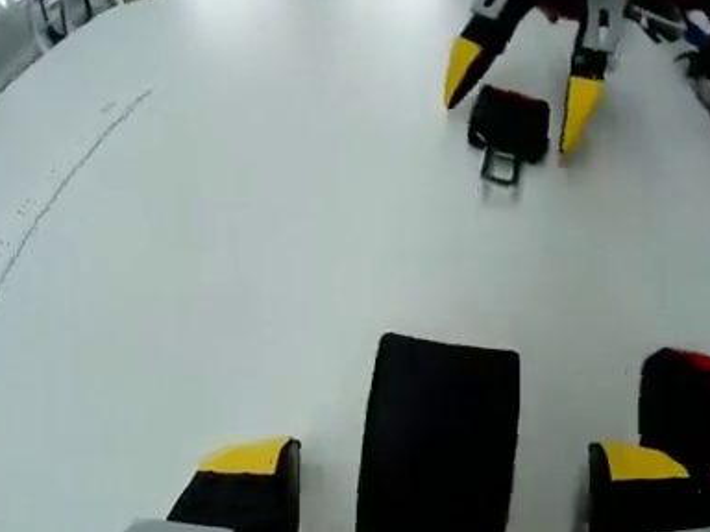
I need the actual distance from the spot at pixel x=313, y=326 to the spot at pixel x=330, y=139, not the on-screen one. -> I get 12.9 cm.
depth check: the spot at pixel x=694, y=130 beyond the spot at pixel x=485, y=54? Reply YES or NO. -> YES
I want to know how far the spot at pixel x=313, y=326 is from the camera. -> Somewhere near 16.8 cm.
The spot at pixel x=681, y=257 is how far from the camera? -> The spot at pixel x=681, y=257 sits about 17.7 cm away.
